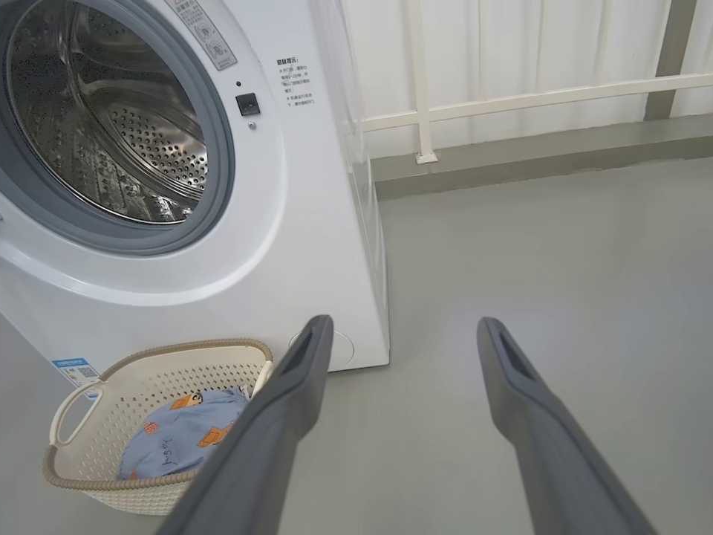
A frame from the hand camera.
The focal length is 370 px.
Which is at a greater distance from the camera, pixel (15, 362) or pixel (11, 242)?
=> Pixel (15, 362)
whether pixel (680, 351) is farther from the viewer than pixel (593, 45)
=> No
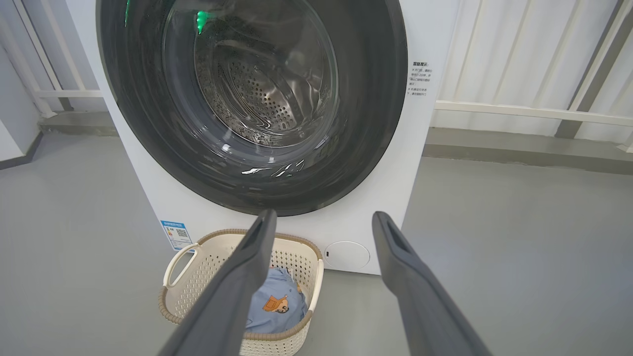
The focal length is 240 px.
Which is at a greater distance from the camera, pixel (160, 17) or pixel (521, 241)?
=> Pixel (521, 241)
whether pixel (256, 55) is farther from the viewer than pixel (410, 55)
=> Yes
